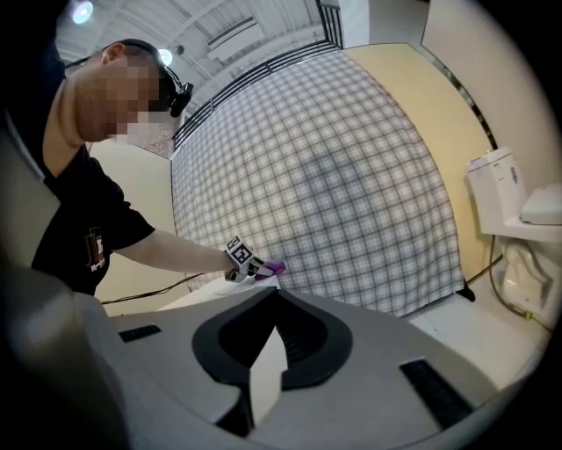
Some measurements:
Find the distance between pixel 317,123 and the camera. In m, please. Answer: 0.59 m.
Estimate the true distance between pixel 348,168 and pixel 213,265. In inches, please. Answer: 27 in.
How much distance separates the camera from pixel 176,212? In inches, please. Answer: 43 in.
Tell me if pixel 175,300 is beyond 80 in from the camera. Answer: No.
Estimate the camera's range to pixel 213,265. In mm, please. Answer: 407 mm.
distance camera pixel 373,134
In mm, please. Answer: 499 mm.
